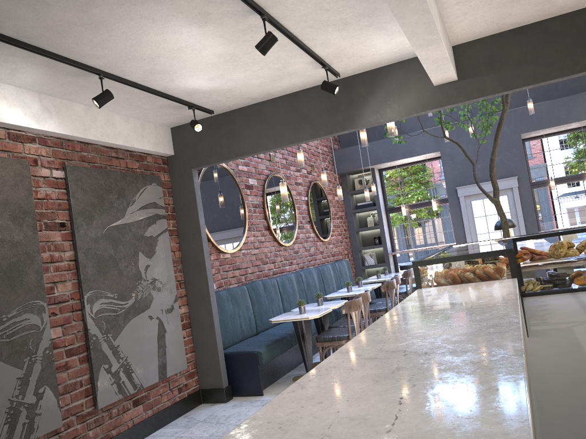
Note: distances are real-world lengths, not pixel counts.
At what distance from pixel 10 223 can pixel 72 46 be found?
53.0 inches

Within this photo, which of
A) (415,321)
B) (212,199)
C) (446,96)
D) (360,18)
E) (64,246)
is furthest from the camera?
(212,199)

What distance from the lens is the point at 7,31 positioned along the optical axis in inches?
118

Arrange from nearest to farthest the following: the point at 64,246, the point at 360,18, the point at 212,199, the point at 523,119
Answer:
the point at 360,18, the point at 64,246, the point at 212,199, the point at 523,119

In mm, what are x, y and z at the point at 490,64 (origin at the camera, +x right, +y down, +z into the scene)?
(1663, -1342, 4268)

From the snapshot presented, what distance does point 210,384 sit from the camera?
212 inches

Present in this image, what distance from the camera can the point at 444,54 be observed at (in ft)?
12.1

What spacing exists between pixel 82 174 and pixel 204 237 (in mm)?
1506

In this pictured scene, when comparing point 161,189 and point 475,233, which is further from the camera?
point 475,233

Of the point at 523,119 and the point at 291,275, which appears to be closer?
the point at 291,275

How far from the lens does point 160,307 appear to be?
5010 millimetres

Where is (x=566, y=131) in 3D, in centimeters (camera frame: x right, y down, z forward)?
(537, -183, 994)

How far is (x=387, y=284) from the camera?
6.98 metres

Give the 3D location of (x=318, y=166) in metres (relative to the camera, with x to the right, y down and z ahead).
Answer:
(0.51, -1.17, 10.15)

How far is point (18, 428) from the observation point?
3.46 metres

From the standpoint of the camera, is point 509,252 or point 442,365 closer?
point 442,365

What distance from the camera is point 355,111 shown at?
4.74 meters

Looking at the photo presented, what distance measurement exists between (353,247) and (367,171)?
175 cm

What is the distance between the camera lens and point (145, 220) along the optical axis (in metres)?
5.01

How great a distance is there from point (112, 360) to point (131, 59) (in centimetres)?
248

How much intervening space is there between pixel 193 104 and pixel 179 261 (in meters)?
1.71

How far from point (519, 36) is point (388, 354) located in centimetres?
379

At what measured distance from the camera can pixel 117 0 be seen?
9.36 feet
